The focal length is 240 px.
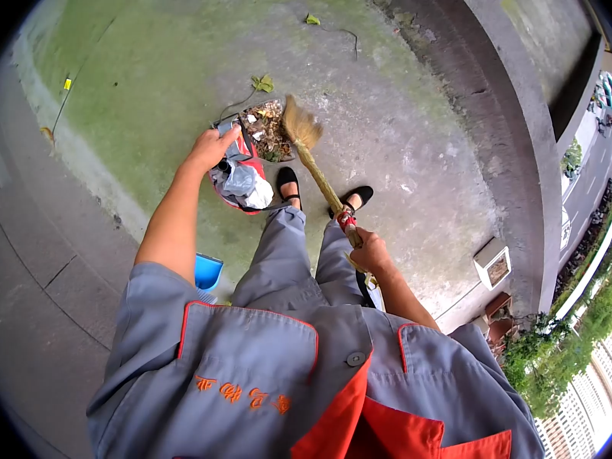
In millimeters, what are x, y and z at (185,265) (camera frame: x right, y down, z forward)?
(-149, 44, 263)

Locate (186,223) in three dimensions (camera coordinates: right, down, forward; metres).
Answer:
(-0.160, -0.007, 0.286)

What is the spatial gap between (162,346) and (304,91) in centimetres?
99.4

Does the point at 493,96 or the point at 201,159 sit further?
the point at 493,96

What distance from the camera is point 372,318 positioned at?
0.26m

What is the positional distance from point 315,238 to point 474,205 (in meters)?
1.00

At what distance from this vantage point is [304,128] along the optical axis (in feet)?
3.05

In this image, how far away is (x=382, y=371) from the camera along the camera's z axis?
175 mm

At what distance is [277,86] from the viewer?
0.86 m

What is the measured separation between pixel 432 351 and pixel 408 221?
3.563ft

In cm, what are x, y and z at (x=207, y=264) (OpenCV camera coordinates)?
(-53.1, 18.9, 117.3)

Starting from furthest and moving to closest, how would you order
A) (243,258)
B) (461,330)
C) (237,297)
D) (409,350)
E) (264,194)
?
1. (243,258)
2. (264,194)
3. (237,297)
4. (461,330)
5. (409,350)

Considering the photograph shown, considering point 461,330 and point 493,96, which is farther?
point 493,96

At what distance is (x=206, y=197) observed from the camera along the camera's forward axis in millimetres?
1050

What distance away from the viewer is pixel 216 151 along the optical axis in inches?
14.57

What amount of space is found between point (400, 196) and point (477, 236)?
0.72 metres

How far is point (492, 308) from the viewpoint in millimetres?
1705

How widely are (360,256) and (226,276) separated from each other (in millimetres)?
928

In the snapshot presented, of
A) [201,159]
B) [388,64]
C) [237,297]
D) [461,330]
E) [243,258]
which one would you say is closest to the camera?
[461,330]

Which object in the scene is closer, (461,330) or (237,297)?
(461,330)

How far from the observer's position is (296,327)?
21.0 cm

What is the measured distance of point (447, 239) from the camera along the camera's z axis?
1259mm

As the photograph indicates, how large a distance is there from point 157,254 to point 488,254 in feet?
5.78
